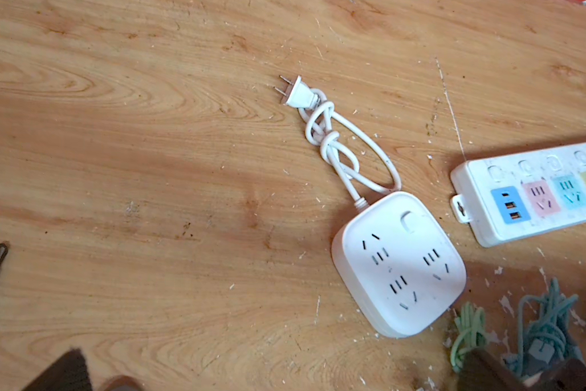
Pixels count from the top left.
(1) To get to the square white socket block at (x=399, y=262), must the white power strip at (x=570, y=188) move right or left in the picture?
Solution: Left.
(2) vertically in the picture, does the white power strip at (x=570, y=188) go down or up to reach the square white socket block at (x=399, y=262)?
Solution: Down.
